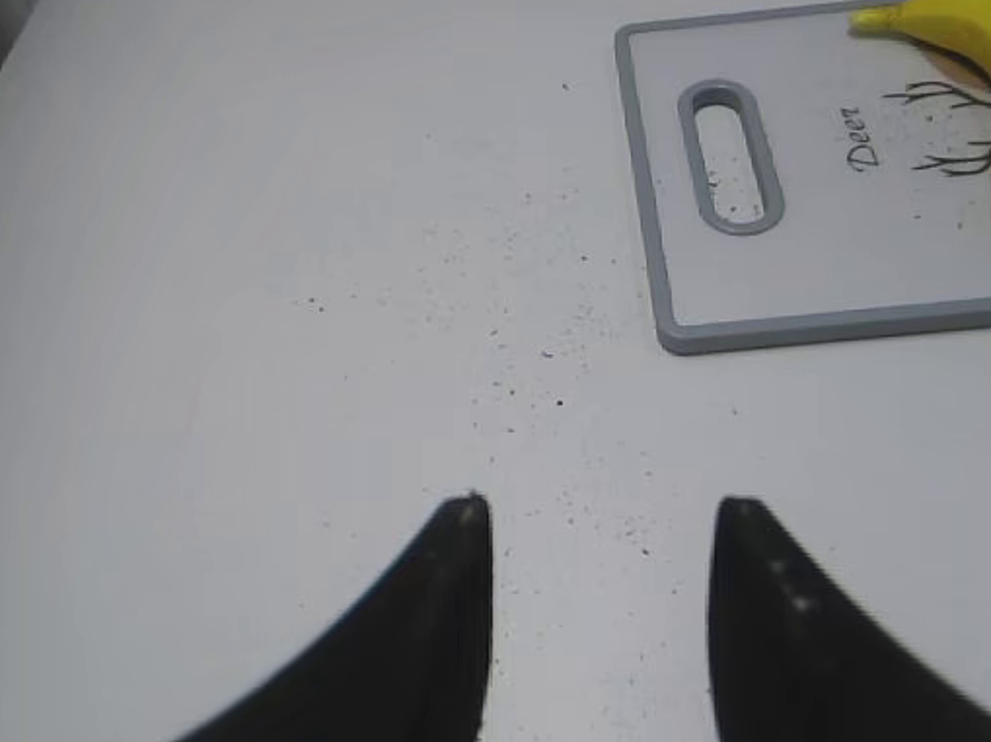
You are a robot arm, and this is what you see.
1. What is the separation between the fingertips and the banana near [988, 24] (m)? Reply in plain English.
The gap is 0.441 m.
